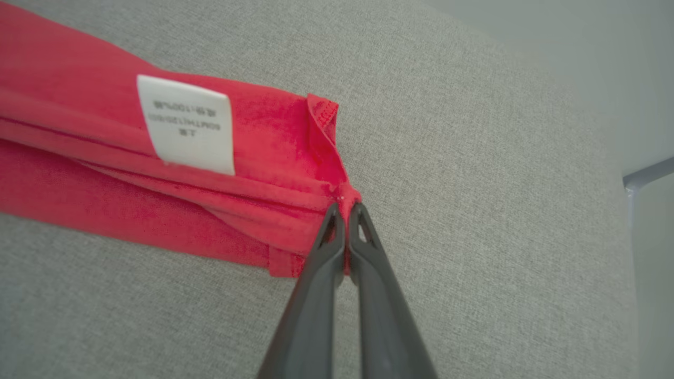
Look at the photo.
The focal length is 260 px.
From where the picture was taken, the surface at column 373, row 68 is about 21 cm away.
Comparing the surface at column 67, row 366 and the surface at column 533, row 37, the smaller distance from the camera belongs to the surface at column 67, row 366.
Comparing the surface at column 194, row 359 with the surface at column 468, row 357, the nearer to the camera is the surface at column 194, row 359.
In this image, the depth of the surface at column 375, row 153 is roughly 18 cm.
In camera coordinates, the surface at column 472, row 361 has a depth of 14 cm.
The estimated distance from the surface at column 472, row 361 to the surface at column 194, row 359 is 15 cm.
